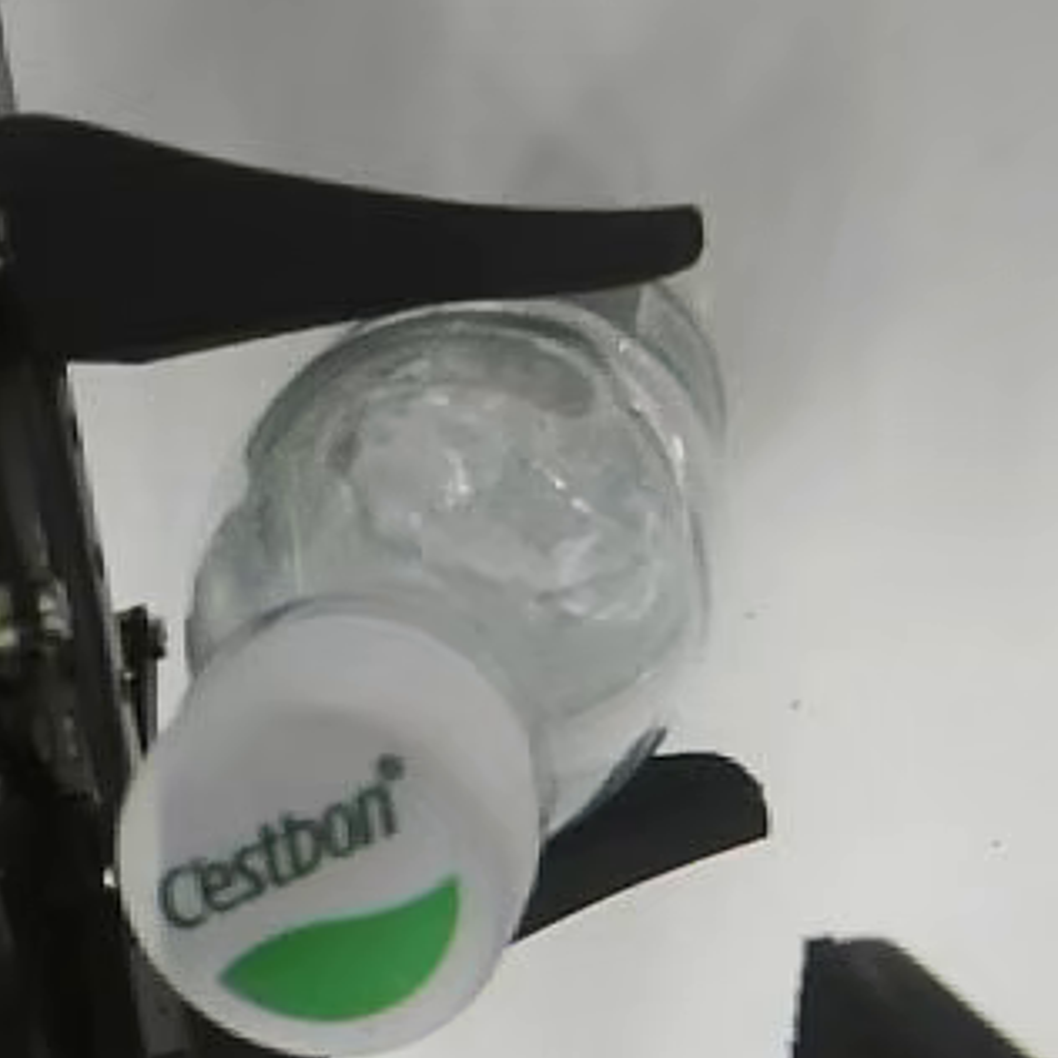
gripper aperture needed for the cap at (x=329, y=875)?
31 mm
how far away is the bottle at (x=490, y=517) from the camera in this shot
170 mm
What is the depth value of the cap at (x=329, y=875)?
121 mm
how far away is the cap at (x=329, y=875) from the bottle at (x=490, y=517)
61 mm
